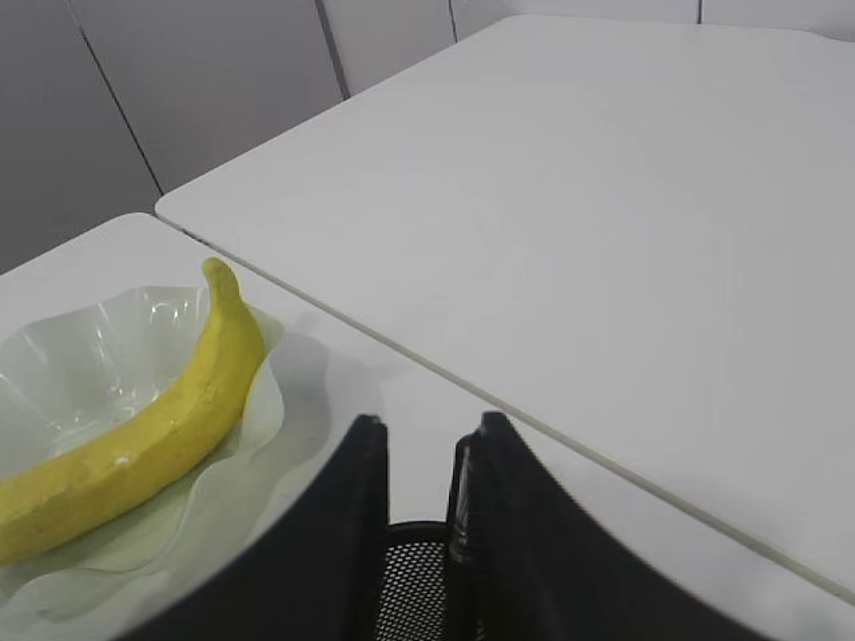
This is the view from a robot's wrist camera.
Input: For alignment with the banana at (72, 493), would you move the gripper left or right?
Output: left
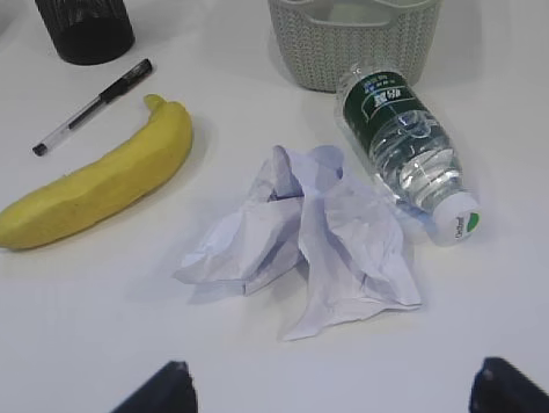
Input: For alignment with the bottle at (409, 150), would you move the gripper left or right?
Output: right
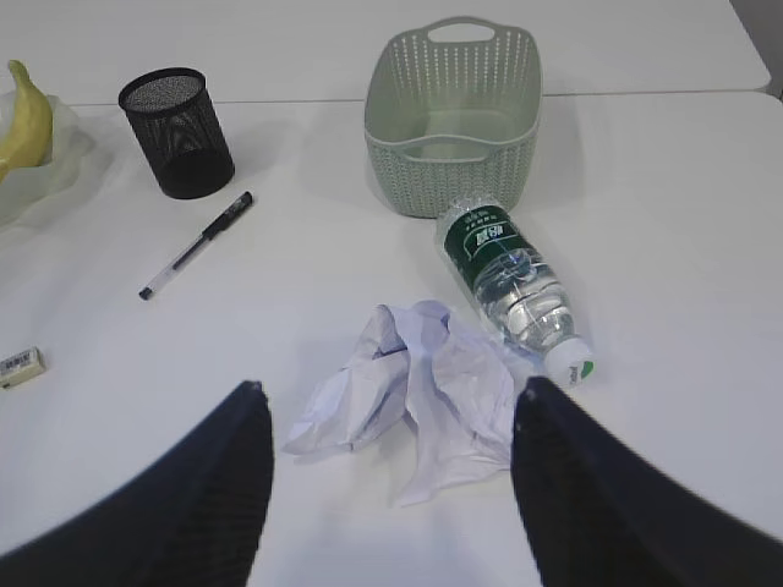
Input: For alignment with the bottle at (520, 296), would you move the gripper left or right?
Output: right
